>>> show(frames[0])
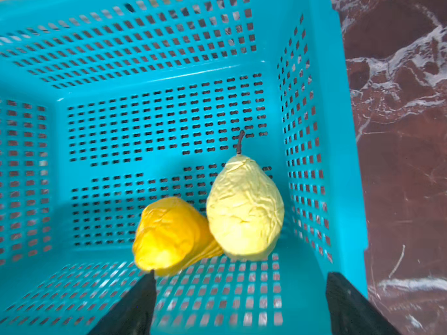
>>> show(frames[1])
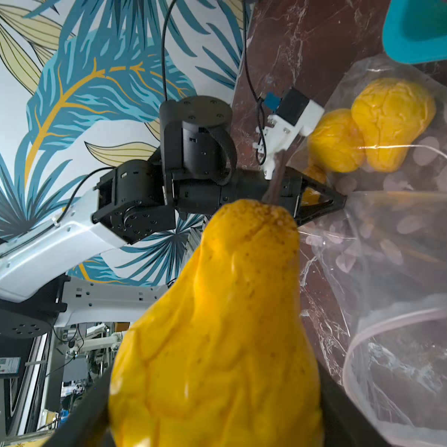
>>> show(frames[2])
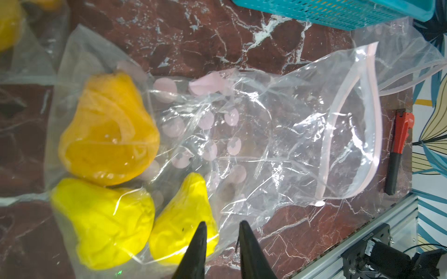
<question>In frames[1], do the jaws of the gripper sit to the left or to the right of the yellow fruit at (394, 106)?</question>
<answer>Left</answer>
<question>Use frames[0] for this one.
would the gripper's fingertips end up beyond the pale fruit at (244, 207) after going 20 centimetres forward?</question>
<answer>Yes</answer>
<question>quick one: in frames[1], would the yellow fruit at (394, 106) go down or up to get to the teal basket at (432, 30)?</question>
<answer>Up</answer>
